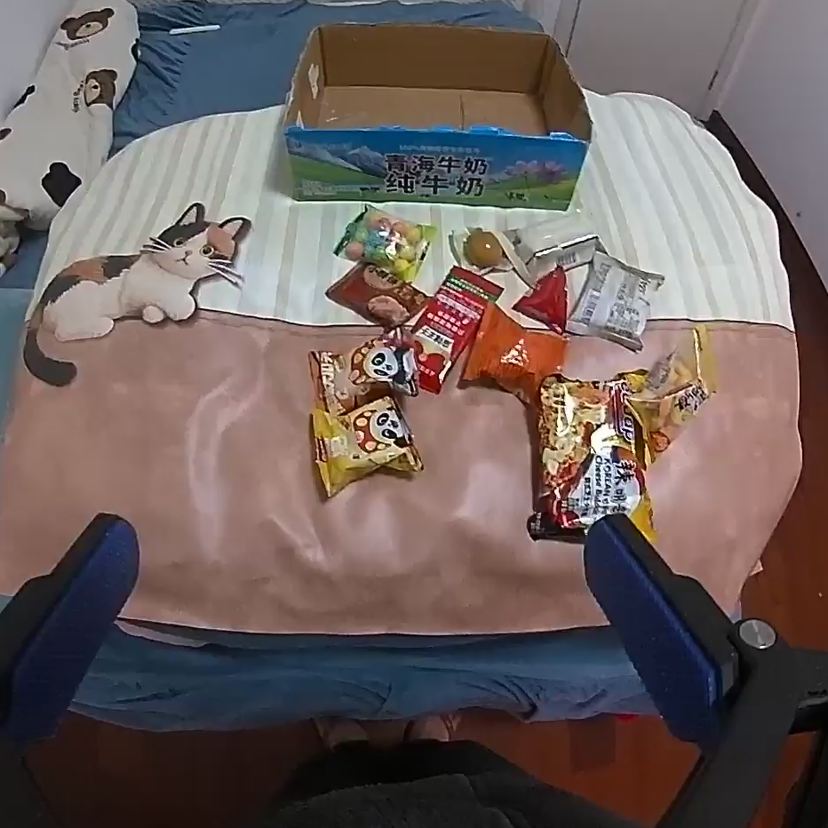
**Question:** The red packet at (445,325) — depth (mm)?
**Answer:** That's 460 mm.

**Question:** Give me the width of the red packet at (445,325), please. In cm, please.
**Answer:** Roughly 5.1 cm.

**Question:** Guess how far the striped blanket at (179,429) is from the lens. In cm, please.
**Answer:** Around 43.5 cm.

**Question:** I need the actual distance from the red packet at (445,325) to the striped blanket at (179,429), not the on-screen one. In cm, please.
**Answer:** The distance is about 24.1 cm.

